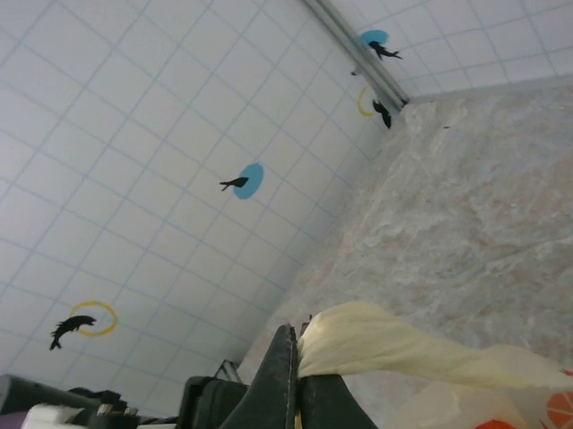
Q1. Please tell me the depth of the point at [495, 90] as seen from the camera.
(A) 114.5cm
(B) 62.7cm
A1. B

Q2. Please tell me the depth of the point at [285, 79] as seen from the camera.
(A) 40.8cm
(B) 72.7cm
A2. B

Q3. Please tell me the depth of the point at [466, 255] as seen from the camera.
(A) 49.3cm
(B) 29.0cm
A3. A

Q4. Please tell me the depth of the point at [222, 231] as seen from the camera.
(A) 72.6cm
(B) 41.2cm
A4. A

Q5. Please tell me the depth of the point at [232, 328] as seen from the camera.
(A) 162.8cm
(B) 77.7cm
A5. B

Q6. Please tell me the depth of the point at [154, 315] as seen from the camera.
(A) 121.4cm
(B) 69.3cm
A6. B

